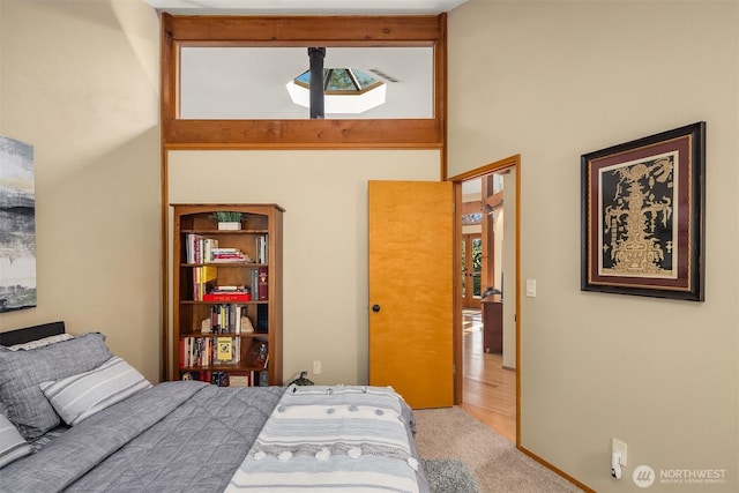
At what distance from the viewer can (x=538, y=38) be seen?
245 centimetres

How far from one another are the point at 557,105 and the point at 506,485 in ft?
8.01

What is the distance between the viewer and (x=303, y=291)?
332 cm

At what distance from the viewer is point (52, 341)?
6.42 feet

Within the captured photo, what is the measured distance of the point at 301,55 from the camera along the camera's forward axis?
353 centimetres

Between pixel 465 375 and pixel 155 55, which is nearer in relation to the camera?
pixel 155 55

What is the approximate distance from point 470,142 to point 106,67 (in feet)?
9.59

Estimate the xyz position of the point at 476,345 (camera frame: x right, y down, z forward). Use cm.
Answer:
(165, 154, 540)

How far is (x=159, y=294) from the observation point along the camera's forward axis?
3262 millimetres

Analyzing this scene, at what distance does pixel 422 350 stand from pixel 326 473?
6.80 ft

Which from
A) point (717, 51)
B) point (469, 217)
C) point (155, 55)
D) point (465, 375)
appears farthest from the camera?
point (469, 217)

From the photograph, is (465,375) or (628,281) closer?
(628,281)

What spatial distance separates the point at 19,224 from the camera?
6.34 feet

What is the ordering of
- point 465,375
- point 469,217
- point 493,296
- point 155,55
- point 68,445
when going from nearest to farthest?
1. point 68,445
2. point 155,55
3. point 465,375
4. point 493,296
5. point 469,217

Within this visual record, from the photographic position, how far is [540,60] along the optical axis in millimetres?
2430

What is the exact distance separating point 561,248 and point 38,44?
11.5 ft

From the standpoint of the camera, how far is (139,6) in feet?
9.86

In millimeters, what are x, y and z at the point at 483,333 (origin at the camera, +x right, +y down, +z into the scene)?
(1669, 1271, 5121)

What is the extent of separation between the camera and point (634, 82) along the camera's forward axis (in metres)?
1.89

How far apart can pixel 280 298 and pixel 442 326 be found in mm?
1511

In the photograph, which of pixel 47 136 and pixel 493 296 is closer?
pixel 47 136

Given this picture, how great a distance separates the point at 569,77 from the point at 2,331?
361cm

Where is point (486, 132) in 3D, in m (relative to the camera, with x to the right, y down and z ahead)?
(0.97, -0.94, 2.88)
